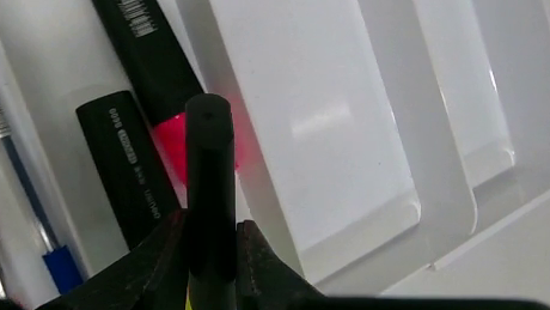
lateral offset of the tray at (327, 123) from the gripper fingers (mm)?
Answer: 55 millimeters right
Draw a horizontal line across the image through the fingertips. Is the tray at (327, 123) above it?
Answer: yes
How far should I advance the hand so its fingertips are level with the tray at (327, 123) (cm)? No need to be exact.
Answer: 9 centimeters
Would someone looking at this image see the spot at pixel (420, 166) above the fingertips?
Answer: yes
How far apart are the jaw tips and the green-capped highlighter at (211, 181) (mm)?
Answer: 35 millimeters
